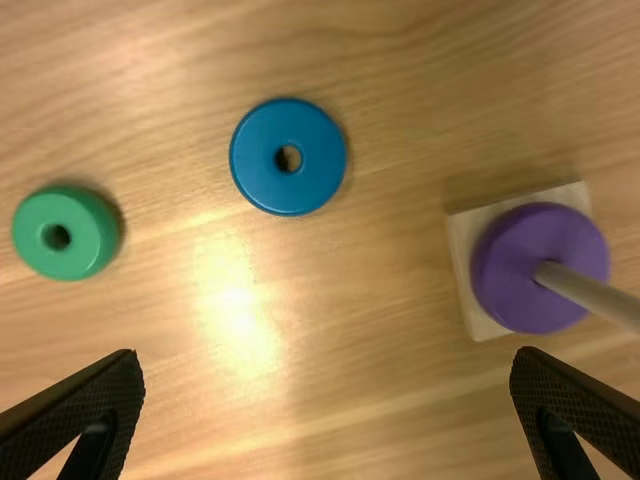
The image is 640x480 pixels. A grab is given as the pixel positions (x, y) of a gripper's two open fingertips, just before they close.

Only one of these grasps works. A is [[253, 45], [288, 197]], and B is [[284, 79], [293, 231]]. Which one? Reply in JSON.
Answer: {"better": "B", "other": "finger_hits_object"}

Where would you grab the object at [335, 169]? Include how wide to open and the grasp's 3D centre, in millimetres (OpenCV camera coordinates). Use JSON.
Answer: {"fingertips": [[269, 83], [306, 229]], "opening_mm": 88, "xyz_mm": [-21, -47, 233]}

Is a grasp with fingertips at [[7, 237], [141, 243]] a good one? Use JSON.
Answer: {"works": true}

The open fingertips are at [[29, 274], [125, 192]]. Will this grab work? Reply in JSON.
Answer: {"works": true}

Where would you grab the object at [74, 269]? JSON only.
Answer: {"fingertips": [[45, 170], [101, 289]]}

